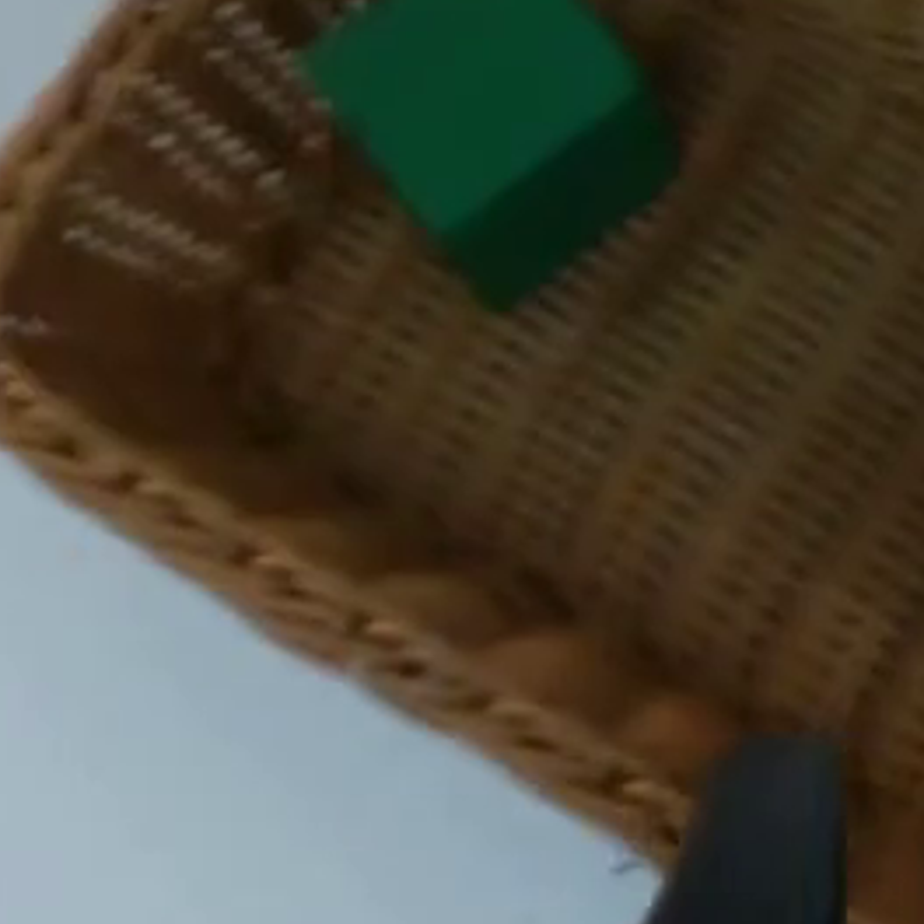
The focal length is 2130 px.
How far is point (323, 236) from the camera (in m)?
0.448
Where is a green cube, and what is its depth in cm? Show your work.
Position in the image: (491, 92)
Opposite edges: (392, 191), (605, 26)
Apparent span = √((605 − 392)² + (191 − 26)²) = 269 px
True span ≈ 5.1 cm
Depth = focal length × true span ÷ apparent span = 2130 × 5.1 ÷ 269 = 40.4 cm
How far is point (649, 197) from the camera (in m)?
0.445
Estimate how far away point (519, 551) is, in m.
0.424
